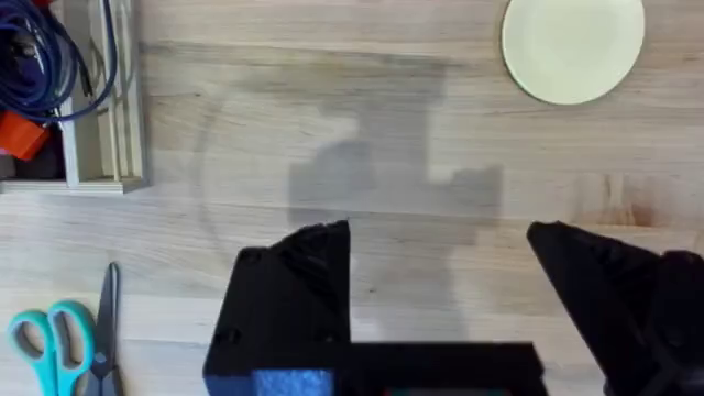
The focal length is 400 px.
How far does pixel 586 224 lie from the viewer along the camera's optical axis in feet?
1.199

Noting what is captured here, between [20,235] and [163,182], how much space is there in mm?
147

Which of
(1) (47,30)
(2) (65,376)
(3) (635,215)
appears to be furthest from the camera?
(2) (65,376)

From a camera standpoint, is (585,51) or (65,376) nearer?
(585,51)

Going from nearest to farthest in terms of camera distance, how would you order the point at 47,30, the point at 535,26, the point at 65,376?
the point at 47,30 → the point at 535,26 → the point at 65,376

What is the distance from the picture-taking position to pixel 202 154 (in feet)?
1.178

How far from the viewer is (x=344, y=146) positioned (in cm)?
35.6

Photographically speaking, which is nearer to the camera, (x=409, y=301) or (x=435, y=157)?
(x=435, y=157)

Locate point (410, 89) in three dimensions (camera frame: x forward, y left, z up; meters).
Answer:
(0.347, -0.054, 0.097)

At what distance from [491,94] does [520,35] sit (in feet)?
0.167

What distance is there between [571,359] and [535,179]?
18.1 cm

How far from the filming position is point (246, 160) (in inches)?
14.14

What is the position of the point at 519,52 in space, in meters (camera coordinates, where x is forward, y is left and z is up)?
(0.335, -0.143, 0.125)

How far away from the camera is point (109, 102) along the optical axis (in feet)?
1.115

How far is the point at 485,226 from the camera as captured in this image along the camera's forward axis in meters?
0.366

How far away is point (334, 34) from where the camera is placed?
0.340m

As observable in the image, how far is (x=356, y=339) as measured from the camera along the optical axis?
1.269 feet

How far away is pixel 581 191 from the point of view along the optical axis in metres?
0.360

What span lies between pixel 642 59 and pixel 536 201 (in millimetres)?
147

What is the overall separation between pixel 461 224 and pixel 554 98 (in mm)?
133

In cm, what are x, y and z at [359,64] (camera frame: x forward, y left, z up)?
(34.4, -0.9, 11.8)
